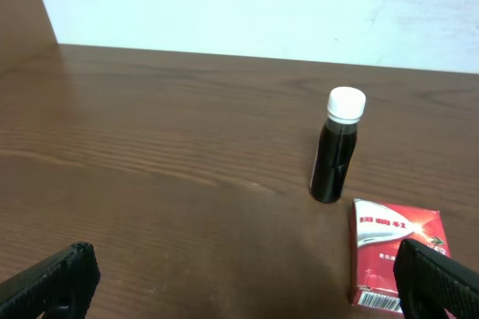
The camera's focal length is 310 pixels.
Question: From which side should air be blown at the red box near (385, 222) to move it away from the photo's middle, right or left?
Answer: Left

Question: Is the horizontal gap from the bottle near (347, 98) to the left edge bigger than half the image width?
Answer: Yes

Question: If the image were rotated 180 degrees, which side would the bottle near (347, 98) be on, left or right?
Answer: Left

